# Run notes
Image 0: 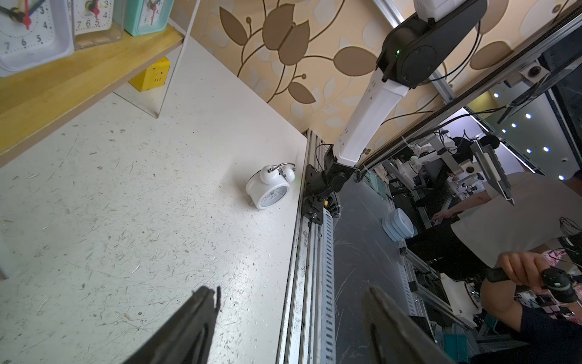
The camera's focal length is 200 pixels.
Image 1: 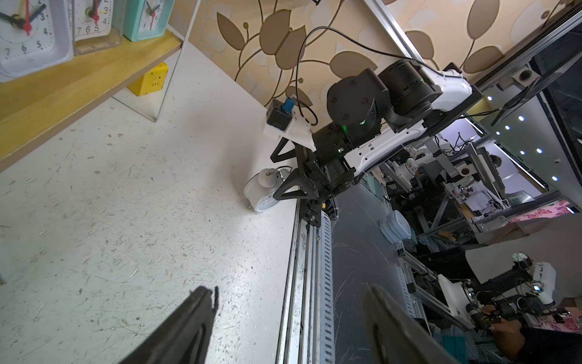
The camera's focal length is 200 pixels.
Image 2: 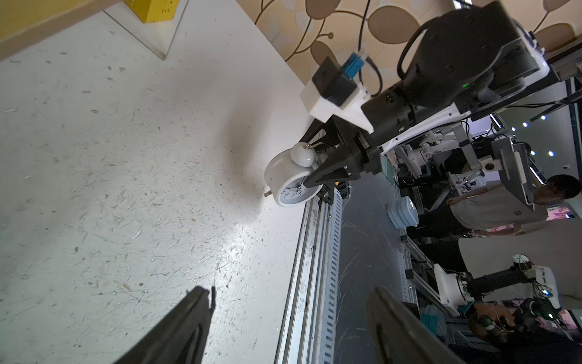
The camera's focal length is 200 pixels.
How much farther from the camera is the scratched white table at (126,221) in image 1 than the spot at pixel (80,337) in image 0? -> 7.6 cm
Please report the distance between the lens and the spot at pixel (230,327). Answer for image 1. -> 29.8 cm
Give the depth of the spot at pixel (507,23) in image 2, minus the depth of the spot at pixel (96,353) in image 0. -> -4.7 cm
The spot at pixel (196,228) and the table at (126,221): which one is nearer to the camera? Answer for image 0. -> The table at (126,221)
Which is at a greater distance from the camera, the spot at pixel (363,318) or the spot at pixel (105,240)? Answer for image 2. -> The spot at pixel (363,318)
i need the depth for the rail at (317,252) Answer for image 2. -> 42.8 cm
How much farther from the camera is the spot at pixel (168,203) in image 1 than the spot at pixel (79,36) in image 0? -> 14.9 cm
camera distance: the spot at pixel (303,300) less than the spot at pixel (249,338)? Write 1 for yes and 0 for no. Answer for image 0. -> 0
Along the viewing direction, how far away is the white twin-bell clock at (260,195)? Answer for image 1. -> 39.1 cm
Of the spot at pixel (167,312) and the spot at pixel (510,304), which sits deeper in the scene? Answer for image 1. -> The spot at pixel (510,304)
